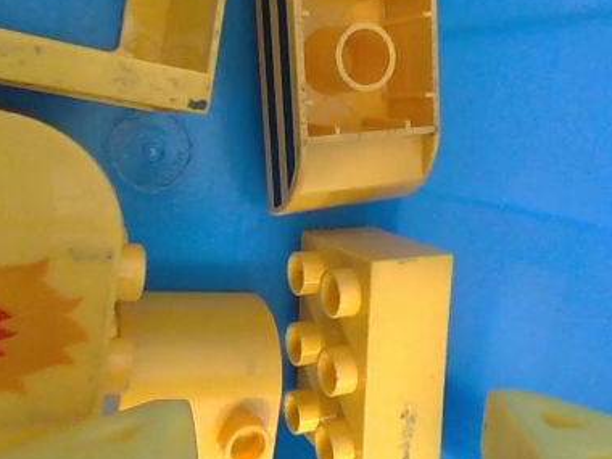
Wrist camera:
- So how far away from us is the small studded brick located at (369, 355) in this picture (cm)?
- 12.3 cm
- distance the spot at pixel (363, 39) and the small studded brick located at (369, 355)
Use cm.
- 6.2 cm
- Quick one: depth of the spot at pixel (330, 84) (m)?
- 0.122 m
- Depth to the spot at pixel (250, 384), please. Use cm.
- 12.5 cm
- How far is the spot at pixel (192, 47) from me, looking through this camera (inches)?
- 4.2 in
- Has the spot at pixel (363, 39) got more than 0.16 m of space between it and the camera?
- no
